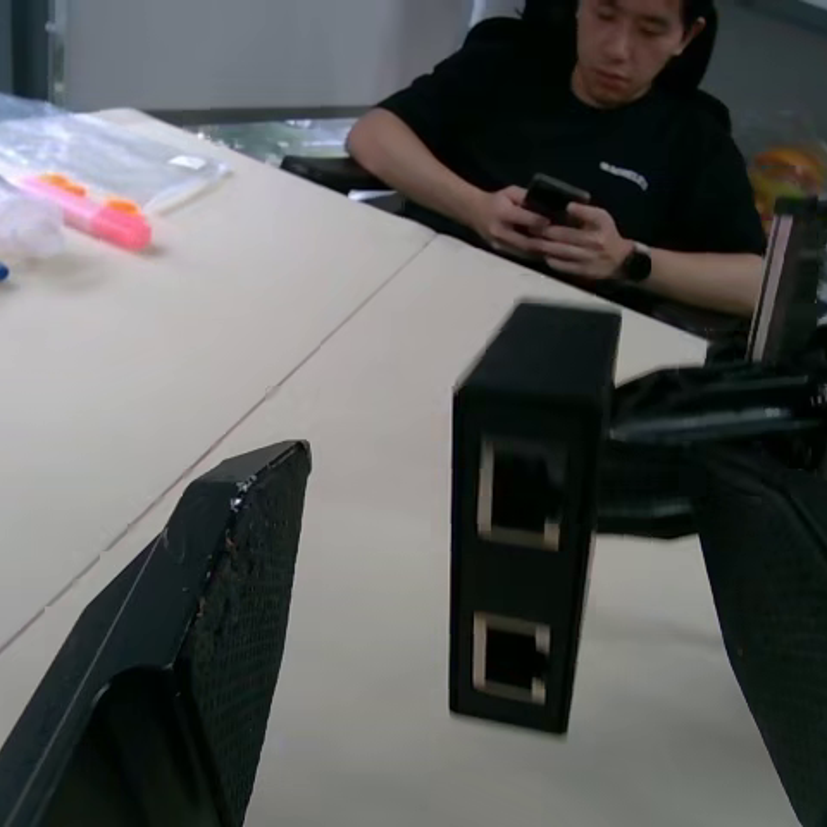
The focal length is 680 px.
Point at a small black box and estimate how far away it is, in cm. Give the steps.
Location: (531, 405)
Opposite edges: (453, 505), (595, 523)
Apparent span = √((595 − 453)² + (523 − 505)²) = 143 px
True span ≈ 2.0 cm
Depth = focal length × true span ÷ apparent span = 680 × 2.0 ÷ 143 = 9.5 cm
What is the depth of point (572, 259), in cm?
89.1
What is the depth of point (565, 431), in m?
0.09
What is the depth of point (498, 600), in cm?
10.3
